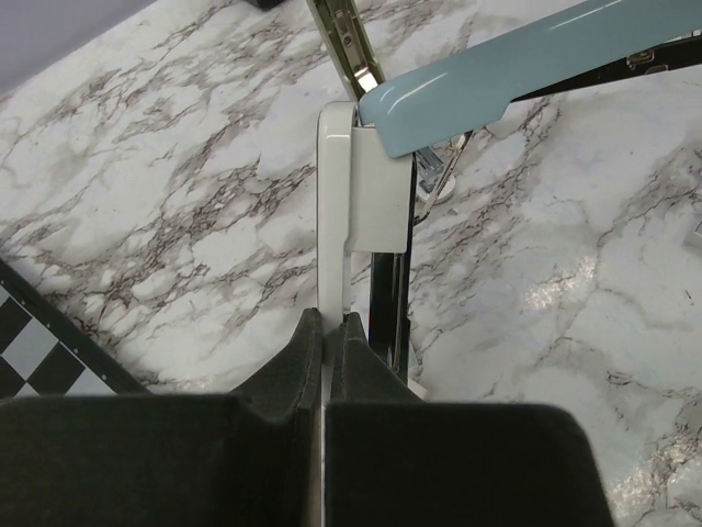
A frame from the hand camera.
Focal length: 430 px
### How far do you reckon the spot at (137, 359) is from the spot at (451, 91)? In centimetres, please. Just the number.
31.1

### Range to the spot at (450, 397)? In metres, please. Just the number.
0.273

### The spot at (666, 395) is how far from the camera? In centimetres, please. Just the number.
24.8

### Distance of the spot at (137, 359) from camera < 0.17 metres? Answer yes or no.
No

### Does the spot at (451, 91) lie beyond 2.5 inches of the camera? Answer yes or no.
Yes

